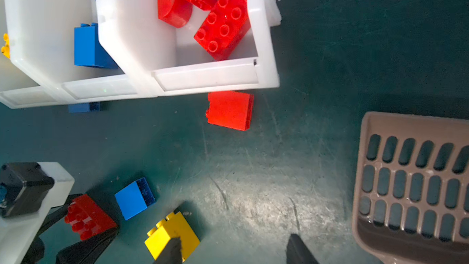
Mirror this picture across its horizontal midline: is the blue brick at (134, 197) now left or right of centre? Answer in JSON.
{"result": "left"}

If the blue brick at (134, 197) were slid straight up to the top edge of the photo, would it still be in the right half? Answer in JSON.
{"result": "no"}

